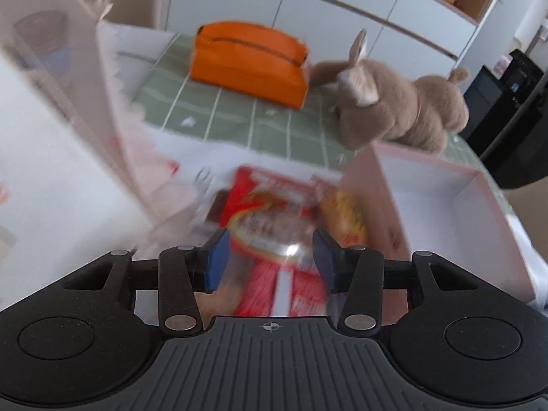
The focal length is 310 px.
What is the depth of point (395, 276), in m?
0.09
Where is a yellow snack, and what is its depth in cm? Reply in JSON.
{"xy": [344, 218], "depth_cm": 26.7}
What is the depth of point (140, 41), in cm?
42.5
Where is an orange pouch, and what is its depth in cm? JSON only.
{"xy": [249, 62], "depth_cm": 36.2}
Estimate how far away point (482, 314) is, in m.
0.05
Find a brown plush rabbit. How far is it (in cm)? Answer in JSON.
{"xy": [391, 100], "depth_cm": 35.6}
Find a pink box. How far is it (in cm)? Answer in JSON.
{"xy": [452, 193], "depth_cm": 37.3}
